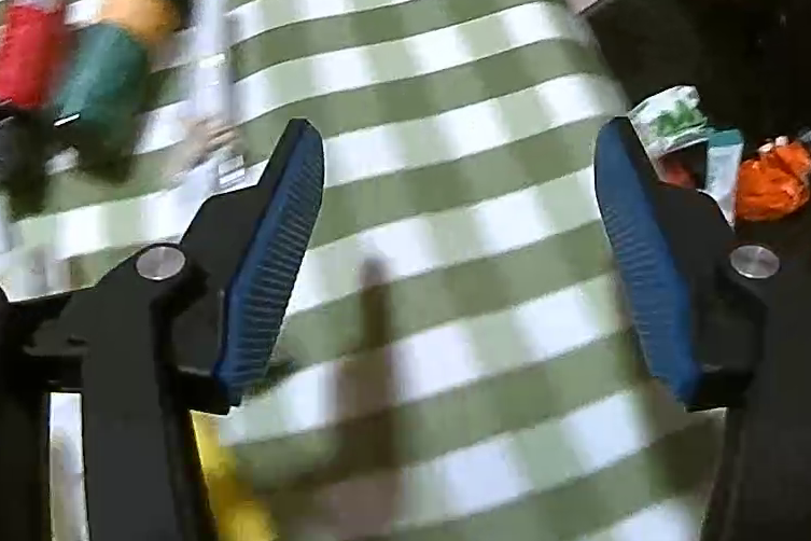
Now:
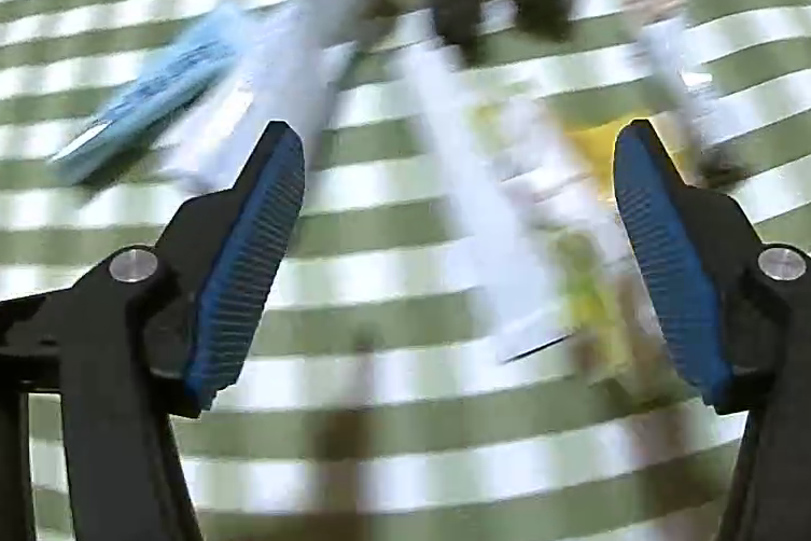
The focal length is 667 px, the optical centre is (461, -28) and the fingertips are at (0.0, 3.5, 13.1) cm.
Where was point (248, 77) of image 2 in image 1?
out of view
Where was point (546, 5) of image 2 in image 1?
[94, 146]
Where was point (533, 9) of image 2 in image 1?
[85, 149]
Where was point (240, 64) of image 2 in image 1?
out of view
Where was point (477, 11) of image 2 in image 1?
[40, 150]
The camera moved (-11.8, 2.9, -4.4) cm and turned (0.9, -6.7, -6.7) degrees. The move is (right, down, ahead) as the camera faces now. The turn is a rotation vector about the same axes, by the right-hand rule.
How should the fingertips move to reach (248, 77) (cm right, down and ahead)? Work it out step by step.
In image 1: out of view, so can't triangulate
Depth by eye ≈ 17.8 cm
Right of the camera ≈ -6.0 cm
Down from the camera ≈ 2.9 cm
Offset = (right, down, depth) - fingertips = (-6.0, 2.9, 17.8) - (0.0, 3.5, 13.1) = (-6.0, -0.6, 4.7) cm
Would the fingertips close on that exact spot? no
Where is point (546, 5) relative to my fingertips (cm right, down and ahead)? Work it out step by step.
In image 1: (94, 146)
Lens distortion: too large to triangulate
Depth by eye ≈ 21.3 cm
Right of the camera = (x - centre x) · depth / focal length = (546 - 461) · 21.3 / 667 = 2.7 cm
Down from the camera = (y - centre y) · depth / focal length = (5 - (-28)) · 21.3 / 667 = 1.1 cm
Offset = (right, down, depth) - fingertips = (2.7, 1.1, 21.3) - (0.0, 3.5, 13.1) = (2.7, -2.4, 8.2) cm
Would the fingertips close on that exact spot? no
